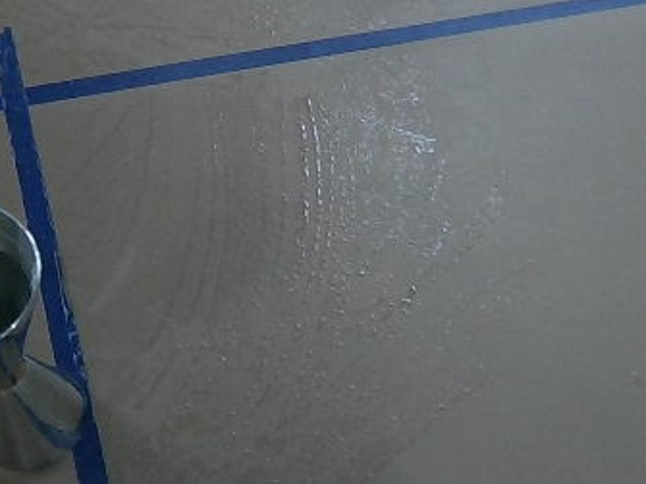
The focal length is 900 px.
1. how far between the spot at 155,16 and the spot at 307,344
A: 0.284 meters B: 0.186 meters C: 0.122 meters
B
2. how far between the spot at 565,124 and the spot at 39,76
A: 0.251 meters B: 0.519 meters C: 0.121 meters
A
3. how far between the spot at 544,62 and the spot at 373,68
A: 0.055 meters B: 0.091 meters
B
4. How far does the camera sit from the spot at 565,124?
A: 0.784 meters B: 0.440 meters
B
5. camera to the spot at 307,344 distance pls
A: 0.368 meters B: 0.259 meters C: 0.524 meters
A
6. So is the spot at 155,16 further from the camera than 0.69 meters, would you say?
A: No B: Yes
A
7. From the camera, how far is the spot at 39,76?
A: 0.421 meters B: 0.826 meters
A
8. Depth to the spot at 373,68, please.
A: 0.444 meters B: 0.882 meters C: 0.224 meters
A
